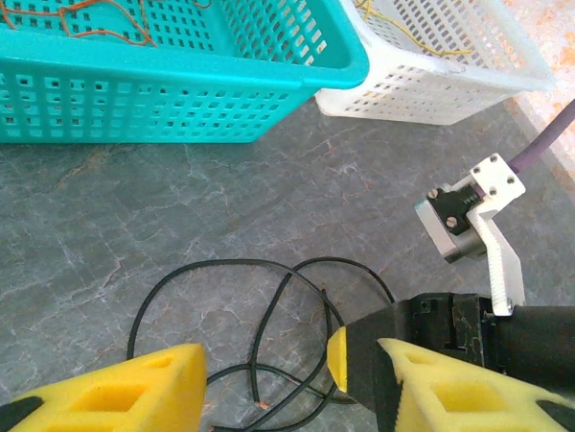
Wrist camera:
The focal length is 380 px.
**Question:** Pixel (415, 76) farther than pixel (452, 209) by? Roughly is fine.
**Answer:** about 105 millimeters

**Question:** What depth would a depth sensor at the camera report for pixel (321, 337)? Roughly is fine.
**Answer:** about 252 millimeters

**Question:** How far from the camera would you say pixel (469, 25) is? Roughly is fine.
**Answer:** about 445 millimeters

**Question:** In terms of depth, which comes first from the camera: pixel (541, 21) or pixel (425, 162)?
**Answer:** pixel (425, 162)

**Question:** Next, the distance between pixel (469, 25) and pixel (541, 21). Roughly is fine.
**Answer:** about 208 millimeters

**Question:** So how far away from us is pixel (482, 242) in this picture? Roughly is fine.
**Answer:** about 191 millimeters

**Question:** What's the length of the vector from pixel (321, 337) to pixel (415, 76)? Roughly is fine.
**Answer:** about 213 millimeters

